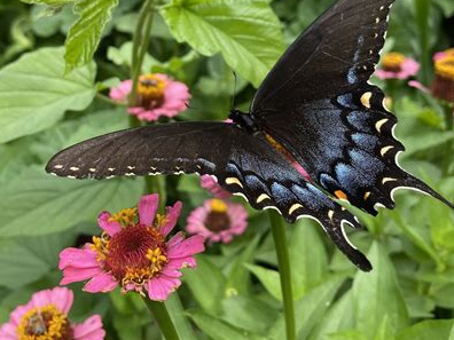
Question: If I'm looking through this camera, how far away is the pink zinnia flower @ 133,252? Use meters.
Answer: 0.246 meters

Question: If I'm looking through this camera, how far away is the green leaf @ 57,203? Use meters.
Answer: 0.349 meters

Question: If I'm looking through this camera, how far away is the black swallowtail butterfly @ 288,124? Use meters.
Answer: 0.284 meters

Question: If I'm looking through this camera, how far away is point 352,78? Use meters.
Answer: 0.275 meters

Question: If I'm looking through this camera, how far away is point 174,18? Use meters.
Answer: 0.306 meters

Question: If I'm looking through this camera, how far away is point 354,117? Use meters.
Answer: 0.274 meters

